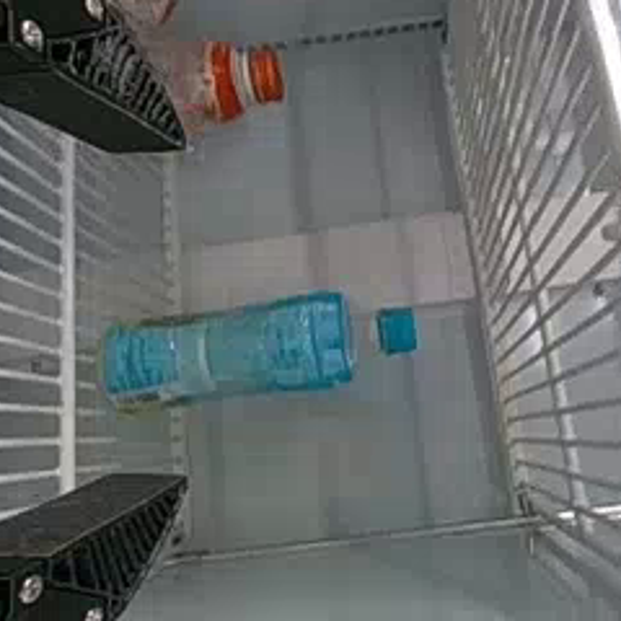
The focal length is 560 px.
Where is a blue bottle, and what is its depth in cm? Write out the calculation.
Location: (234, 350)
Edges: (102, 376), (349, 335)
Apparent size = √((349 - 102)² + (376 - 335)²) = 250 px
Physical size ≈ 16.0 cm
Depth = focal length · physical size / apparent size = 560 · 16.0 / 250 = 35.8 cm
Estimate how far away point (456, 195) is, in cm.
54.8
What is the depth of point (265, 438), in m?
0.505
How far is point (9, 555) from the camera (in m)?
0.113
